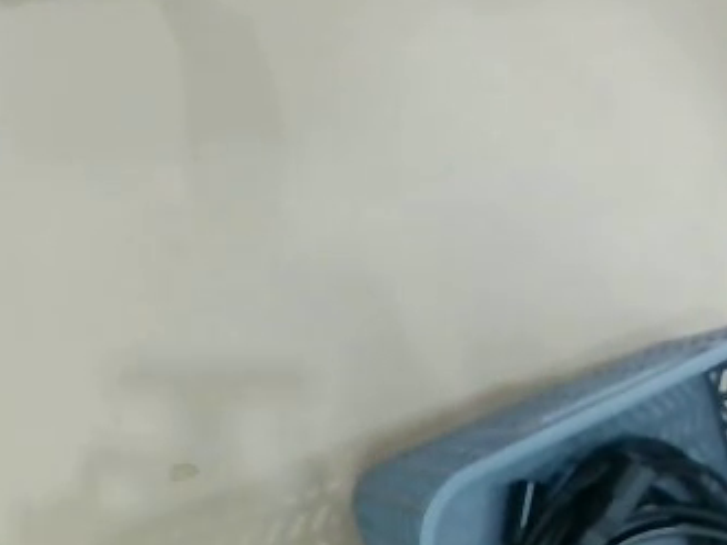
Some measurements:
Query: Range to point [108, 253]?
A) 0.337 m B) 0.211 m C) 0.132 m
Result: A
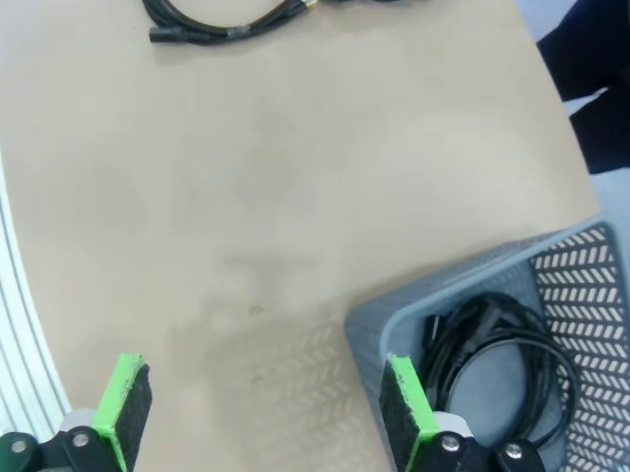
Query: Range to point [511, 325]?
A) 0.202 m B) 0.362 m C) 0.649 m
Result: B
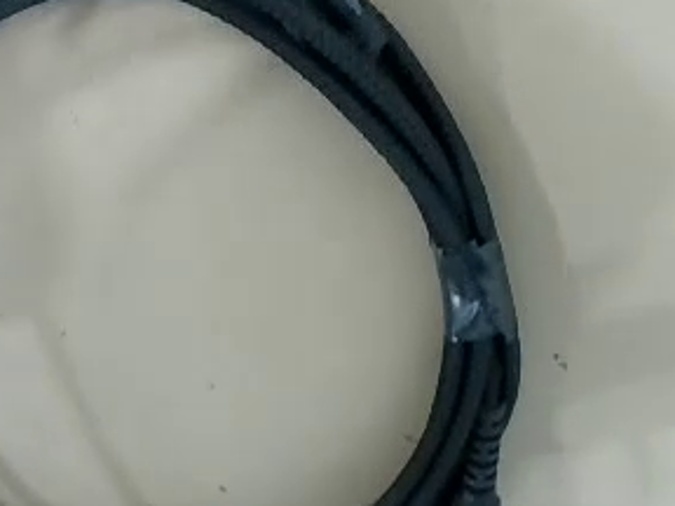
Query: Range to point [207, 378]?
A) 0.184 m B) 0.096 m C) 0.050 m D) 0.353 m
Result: A
